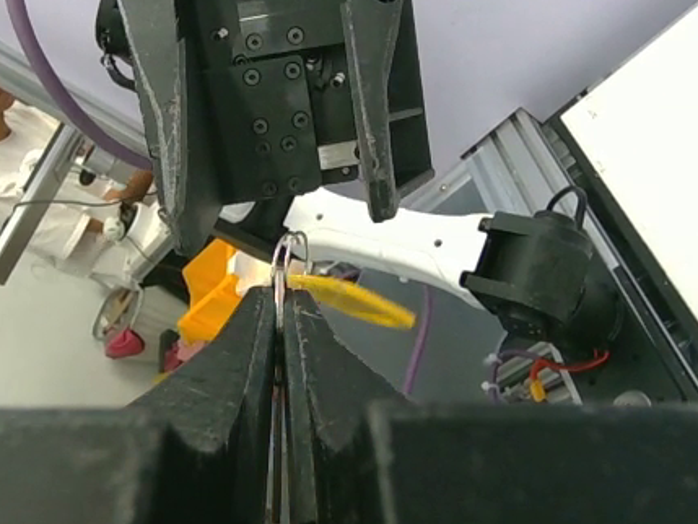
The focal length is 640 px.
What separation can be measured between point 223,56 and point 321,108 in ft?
0.122

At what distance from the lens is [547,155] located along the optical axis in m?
0.702

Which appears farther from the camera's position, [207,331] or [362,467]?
[207,331]

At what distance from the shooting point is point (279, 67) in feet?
0.681

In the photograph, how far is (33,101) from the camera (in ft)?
2.090

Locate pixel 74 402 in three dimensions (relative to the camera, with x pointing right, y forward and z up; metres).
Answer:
(-1.094, 2.490, -0.561)

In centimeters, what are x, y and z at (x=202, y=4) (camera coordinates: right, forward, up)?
(-4.7, 19.7, 8.3)

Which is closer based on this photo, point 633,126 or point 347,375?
point 347,375

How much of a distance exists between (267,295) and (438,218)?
0.396 metres

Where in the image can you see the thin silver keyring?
(287, 253)

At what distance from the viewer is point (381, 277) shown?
0.820 meters

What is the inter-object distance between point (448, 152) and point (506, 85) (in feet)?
0.353

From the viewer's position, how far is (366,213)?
56.4 cm

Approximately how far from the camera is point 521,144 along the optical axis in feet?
2.413

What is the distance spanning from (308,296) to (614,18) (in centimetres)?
67.8

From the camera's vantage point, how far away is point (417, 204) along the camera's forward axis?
837 millimetres

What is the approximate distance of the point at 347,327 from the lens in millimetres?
831

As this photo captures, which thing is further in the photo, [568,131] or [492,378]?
[568,131]
